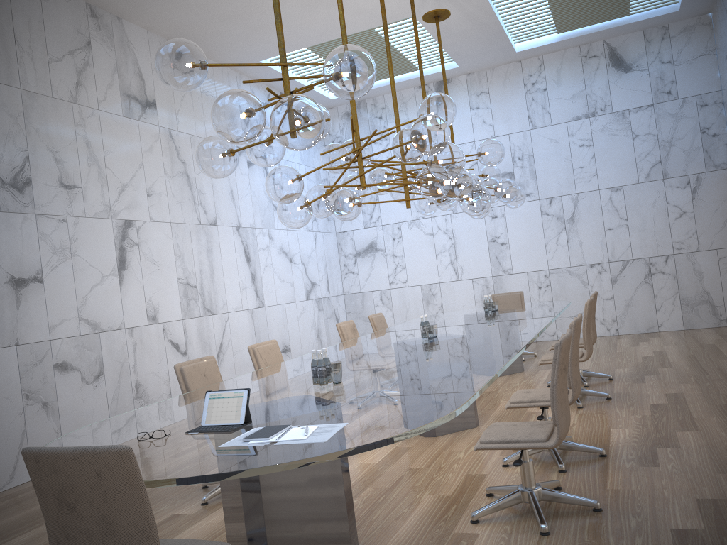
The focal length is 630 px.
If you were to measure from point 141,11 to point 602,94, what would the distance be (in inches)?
291

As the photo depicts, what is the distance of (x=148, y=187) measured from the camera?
7.74 meters

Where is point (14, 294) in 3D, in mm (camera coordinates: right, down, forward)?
(-3256, 209, 5874)

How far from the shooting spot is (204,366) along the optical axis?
4.91 metres

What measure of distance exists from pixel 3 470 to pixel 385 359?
363cm

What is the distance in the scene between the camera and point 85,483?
2.09 metres

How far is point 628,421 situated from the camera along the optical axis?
17.2ft

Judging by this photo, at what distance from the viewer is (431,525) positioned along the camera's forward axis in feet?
11.7

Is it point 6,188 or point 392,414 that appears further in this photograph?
point 6,188

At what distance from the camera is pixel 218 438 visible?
2665 millimetres

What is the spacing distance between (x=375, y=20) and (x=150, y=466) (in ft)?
25.2

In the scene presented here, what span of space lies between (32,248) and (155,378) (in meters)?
2.13

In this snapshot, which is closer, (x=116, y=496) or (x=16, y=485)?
(x=116, y=496)

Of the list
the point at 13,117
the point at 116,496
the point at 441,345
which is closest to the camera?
the point at 116,496

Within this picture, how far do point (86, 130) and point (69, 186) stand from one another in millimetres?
746

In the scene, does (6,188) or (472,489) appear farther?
(6,188)

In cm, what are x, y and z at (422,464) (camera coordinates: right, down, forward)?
(44, 145, 476)

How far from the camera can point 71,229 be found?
6.57 metres

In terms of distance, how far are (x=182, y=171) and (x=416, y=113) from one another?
519 cm

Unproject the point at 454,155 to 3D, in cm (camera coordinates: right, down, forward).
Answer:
(66, -85, 458)

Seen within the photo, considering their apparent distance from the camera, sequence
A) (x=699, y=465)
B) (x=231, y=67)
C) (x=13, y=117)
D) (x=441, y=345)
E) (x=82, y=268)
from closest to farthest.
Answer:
(x=699, y=465) → (x=441, y=345) → (x=13, y=117) → (x=82, y=268) → (x=231, y=67)

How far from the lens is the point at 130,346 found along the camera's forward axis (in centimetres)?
714

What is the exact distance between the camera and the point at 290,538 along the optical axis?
2958 mm
